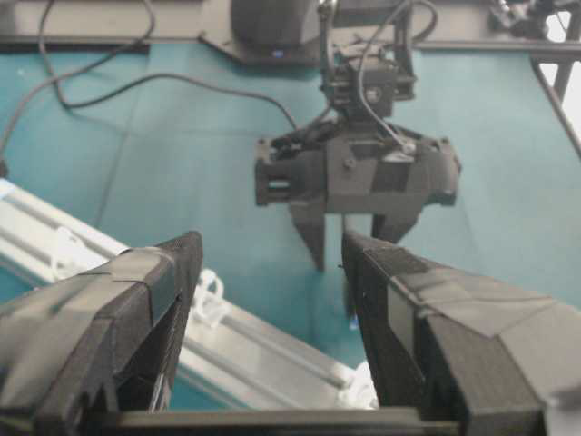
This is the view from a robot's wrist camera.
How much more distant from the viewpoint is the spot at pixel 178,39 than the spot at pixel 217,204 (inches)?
7.7 inches.
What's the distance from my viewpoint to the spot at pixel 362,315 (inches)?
5.7 inches.
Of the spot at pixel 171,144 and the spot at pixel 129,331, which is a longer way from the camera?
The spot at pixel 171,144.
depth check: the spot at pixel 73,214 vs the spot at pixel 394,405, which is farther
The spot at pixel 73,214.
